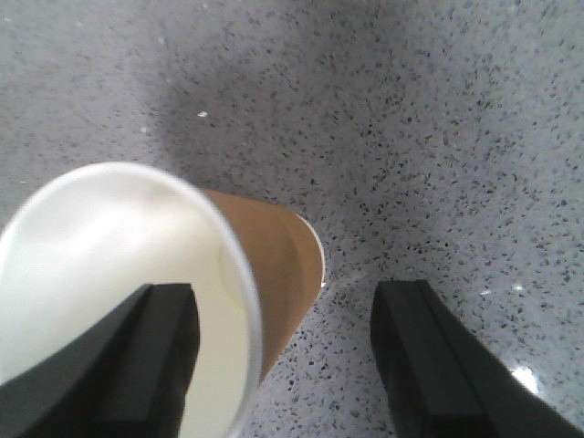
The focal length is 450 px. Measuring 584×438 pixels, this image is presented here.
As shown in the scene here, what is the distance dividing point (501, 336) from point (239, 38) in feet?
0.667

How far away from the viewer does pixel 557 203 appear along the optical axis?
0.668ft

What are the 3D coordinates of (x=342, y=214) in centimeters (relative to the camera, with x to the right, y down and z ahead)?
(3.2, 0.7, 23.4)

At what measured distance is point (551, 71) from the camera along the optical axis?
8.07 inches

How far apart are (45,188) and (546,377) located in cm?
21.8

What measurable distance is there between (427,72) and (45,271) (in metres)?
0.187

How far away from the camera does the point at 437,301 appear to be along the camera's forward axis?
0.101m

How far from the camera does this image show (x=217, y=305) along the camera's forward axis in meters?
0.195

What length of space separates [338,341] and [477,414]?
17.1 centimetres

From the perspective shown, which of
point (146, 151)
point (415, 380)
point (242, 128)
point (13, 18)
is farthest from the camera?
point (13, 18)

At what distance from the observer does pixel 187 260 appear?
19.7cm

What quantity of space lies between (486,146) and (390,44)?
0.069 metres

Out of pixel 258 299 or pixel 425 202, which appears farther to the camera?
pixel 425 202

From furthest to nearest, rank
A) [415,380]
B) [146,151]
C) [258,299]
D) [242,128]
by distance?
[146,151] → [242,128] → [258,299] → [415,380]

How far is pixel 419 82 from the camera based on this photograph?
22.3 centimetres

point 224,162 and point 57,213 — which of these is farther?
point 224,162

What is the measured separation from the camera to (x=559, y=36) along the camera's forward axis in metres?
0.204

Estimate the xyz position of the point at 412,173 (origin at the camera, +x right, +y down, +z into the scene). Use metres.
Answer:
(0.065, -0.013, 0.223)

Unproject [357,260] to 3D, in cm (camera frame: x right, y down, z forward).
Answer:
(3.9, 3.1, 23.1)

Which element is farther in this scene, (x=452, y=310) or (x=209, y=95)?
(x=209, y=95)

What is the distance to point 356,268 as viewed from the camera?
23.1 cm

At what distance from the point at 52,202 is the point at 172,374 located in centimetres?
8.1

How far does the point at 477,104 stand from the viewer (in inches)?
8.45
